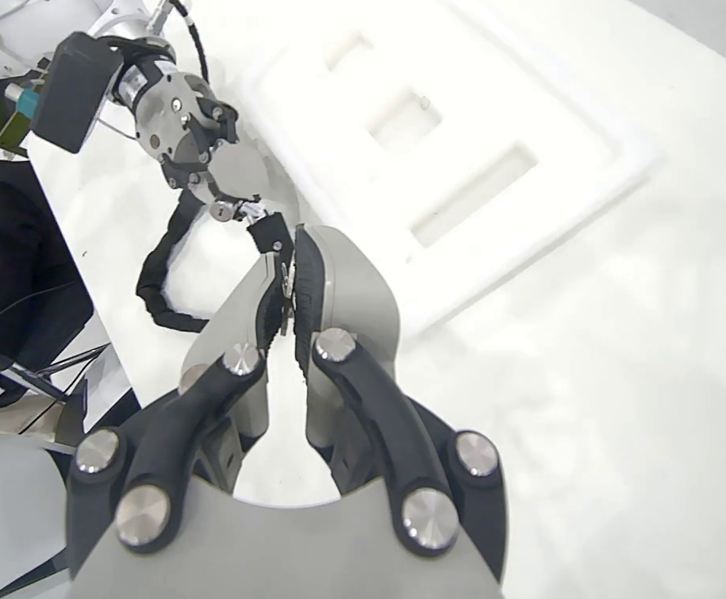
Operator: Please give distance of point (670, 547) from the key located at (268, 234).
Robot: 0.365 m
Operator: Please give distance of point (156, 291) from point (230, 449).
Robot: 0.394 m
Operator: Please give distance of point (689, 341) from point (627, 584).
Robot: 0.171 m
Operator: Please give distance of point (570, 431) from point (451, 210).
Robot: 0.181 m
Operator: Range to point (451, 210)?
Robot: 0.296 m
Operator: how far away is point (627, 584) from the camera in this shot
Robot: 0.284 m
